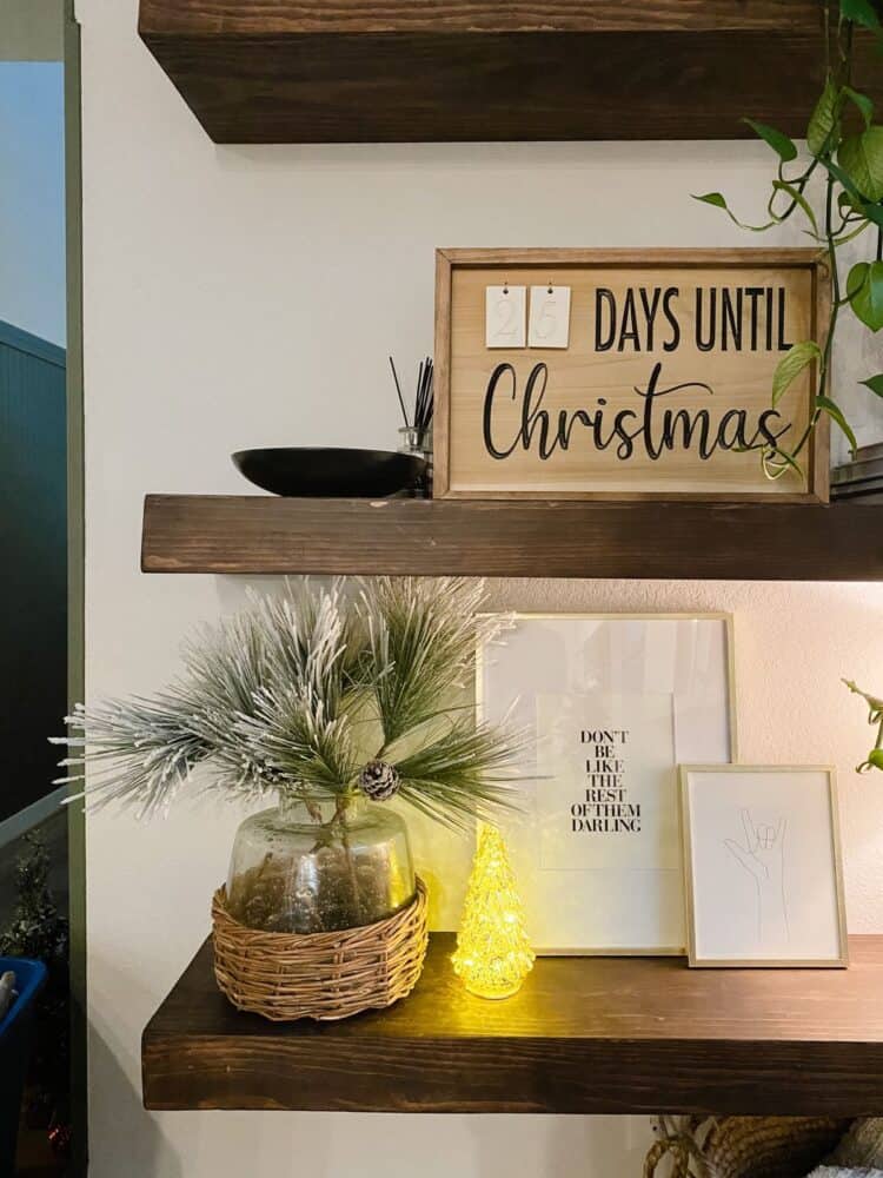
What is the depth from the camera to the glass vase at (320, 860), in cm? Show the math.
Edge pixels: (228, 870), (415, 870)
Physical size across the view ≈ 16.5 cm
Apparent size = 415 - 228 = 187 px
Focal length ≈ 890 px
Depth = focal length × physical size / apparent size = 890 × 16.5 / 187 = 78.5 cm
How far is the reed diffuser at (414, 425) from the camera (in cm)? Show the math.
Edge pixels: (421, 359), (426, 497)
Physical size across the view ≈ 13.5 cm
Apparent size = √((426 - 421)² + (497 - 359)²) = 138 px
Depth = focal length × physical size / apparent size = 890 × 13.5 / 138 = 87.1 cm
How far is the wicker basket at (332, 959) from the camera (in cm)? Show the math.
Edge pixels: (212, 956), (428, 946)
Physical size across the view ≈ 18.2 cm
Apparent size = √((428 - 212)² + (956 - 946)²) = 216 px
Depth = focal length × physical size / apparent size = 890 × 18.2 / 216 = 75.0 cm
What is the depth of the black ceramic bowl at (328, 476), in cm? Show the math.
Edge pixels: (234, 466), (425, 470)
Physical size across the view ≈ 16.6 cm
Apparent size = √((425 - 234)² + (470 - 466)²) = 191 px
Depth = focal length × physical size / apparent size = 890 × 16.6 / 191 = 77.4 cm
